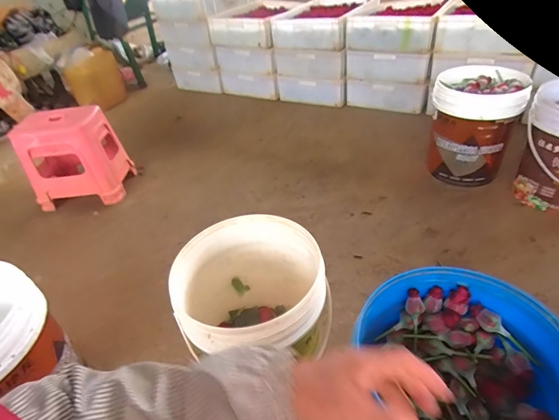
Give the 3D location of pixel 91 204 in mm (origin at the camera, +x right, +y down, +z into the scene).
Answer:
(-782, -22, 1483)

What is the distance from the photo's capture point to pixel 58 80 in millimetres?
2119

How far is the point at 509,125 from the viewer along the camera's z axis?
1.25 meters

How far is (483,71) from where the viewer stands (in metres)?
1.35

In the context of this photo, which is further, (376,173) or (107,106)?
(107,106)

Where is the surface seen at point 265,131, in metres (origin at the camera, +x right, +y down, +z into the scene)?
(-0.071, -0.410, 1.871)

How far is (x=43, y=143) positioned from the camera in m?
1.31

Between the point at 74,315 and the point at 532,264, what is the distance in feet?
4.64

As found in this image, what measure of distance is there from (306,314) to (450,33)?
5.054 ft

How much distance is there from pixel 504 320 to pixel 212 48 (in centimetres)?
210.1

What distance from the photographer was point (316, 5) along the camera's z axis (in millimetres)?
2182

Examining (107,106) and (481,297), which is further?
(107,106)

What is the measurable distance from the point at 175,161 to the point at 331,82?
97.0 cm

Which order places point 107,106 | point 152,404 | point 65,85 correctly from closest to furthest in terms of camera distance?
point 152,404 < point 65,85 < point 107,106

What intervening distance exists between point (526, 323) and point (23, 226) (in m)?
1.67

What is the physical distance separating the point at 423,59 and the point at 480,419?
5.176ft

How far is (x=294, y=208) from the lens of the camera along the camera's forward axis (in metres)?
1.38

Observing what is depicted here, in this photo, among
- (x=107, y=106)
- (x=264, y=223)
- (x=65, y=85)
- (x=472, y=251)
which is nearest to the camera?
(x=264, y=223)

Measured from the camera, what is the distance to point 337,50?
1.87m

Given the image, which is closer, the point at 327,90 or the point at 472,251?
the point at 472,251

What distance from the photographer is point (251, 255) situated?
84.2 cm

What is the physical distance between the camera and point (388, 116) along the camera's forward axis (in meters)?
1.92

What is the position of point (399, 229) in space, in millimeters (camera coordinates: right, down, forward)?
(419, 68, 1244)
